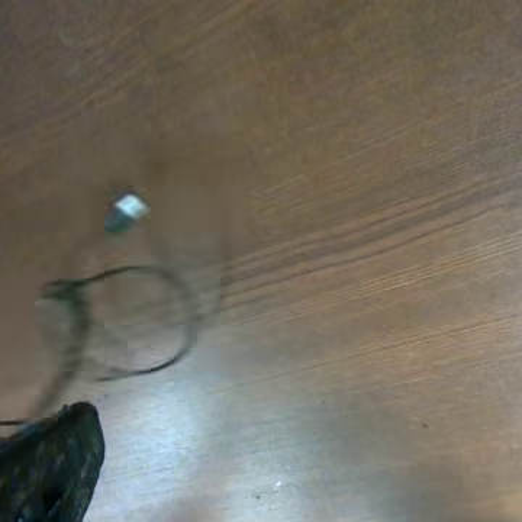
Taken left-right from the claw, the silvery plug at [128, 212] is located 159 millimetres to the left.
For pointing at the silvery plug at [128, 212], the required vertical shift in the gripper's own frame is down.
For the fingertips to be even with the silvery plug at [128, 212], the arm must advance 271 millimetres.
